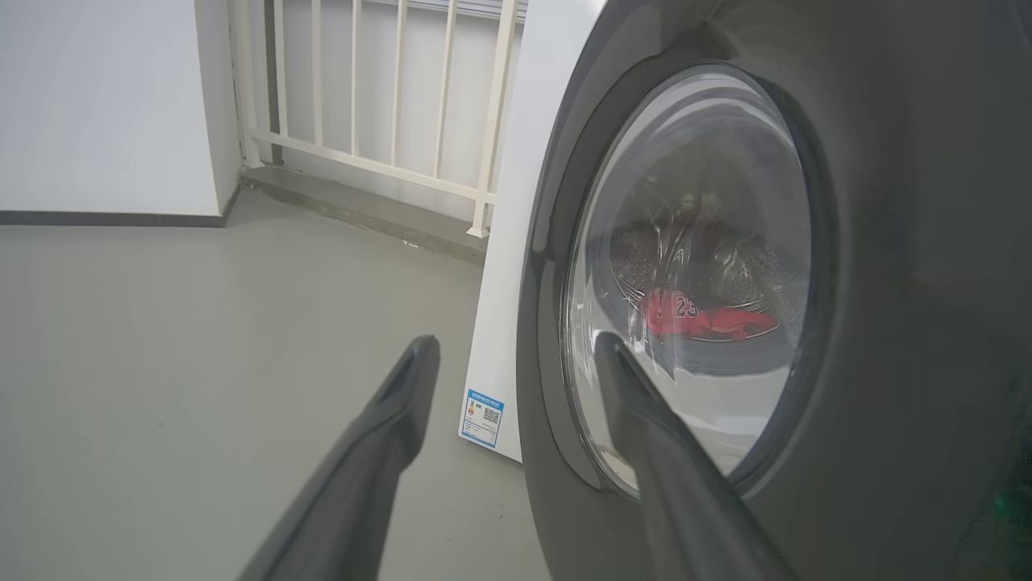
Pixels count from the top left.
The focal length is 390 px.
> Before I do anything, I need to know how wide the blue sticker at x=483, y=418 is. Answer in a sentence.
The span of the blue sticker at x=483, y=418 from edge to edge is 73 mm.
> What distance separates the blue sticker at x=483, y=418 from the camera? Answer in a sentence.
Measured from the camera, the blue sticker at x=483, y=418 is 703 mm away.
